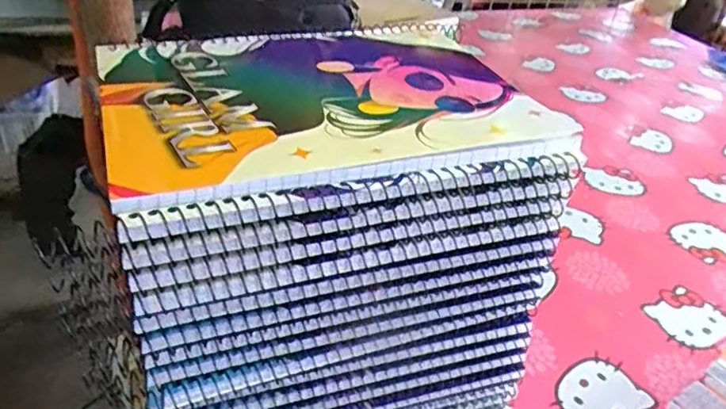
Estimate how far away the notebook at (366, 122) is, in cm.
27.4
